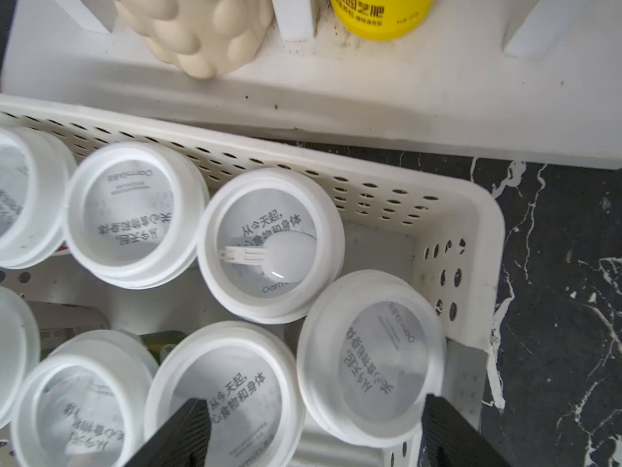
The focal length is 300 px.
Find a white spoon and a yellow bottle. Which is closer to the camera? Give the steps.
White spoon: at (273, 255), depth: about 14.3 cm
Yellow bottle: at (381, 9), depth: about 17.7 cm
Depths: 14.3 < 17.7
Closer to the camera: white spoon
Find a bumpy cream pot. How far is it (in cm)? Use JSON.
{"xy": [199, 27], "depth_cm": 17.4}
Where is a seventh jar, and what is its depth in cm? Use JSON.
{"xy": [370, 363], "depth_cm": 13.0}
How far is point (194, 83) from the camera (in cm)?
22.0
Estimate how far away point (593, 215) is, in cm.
20.1
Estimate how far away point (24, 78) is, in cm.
23.7
